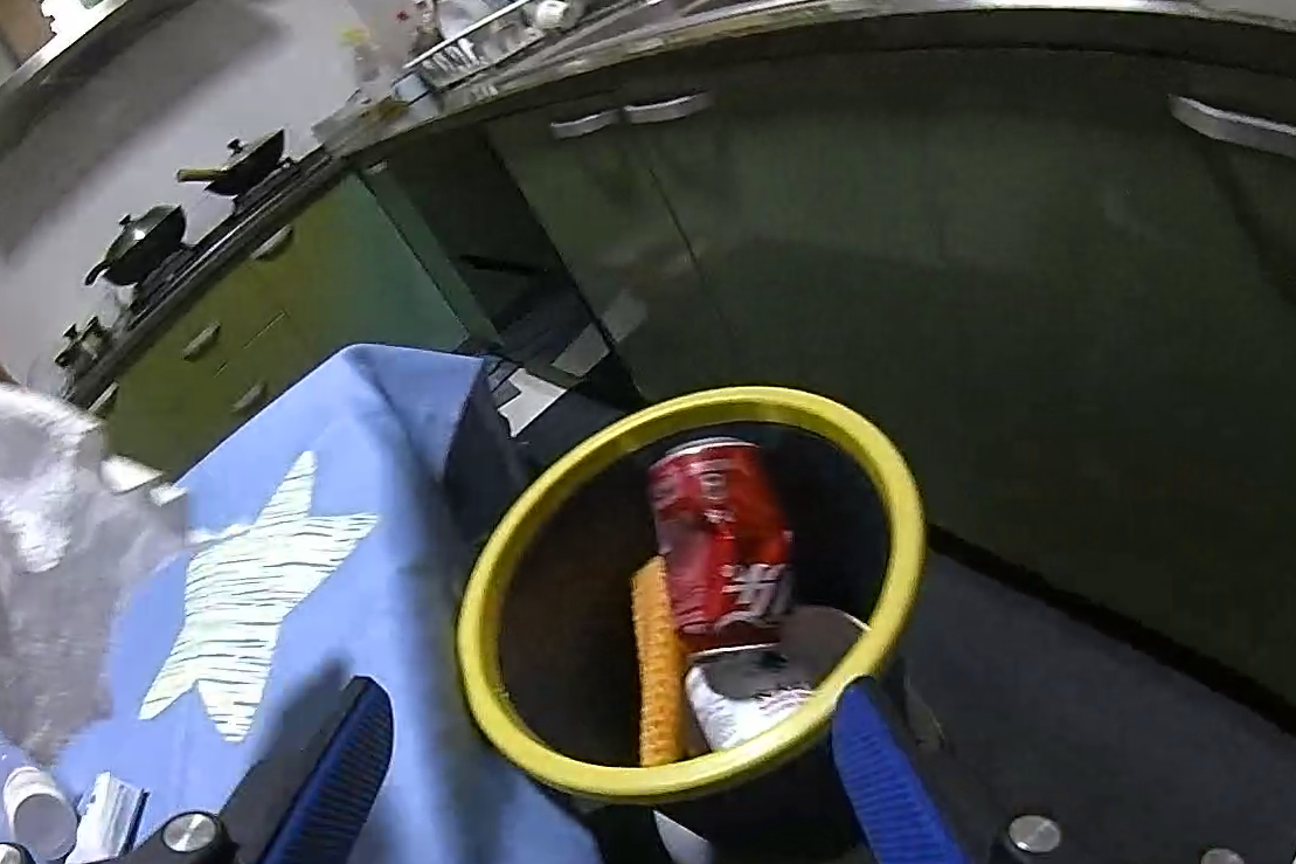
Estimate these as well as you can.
Question: Quick one: is the crushed red can near x=726, y=543 under 10 centimetres wide?
Answer: yes

Question: In this picture, how far from the camera is the crushed red can near x=726, y=543 in centimetres? Number only.
Answer: 36.0

Question: The length of the crushed red can near x=726, y=543 is what in centimetres? Number only.
Answer: 10.9

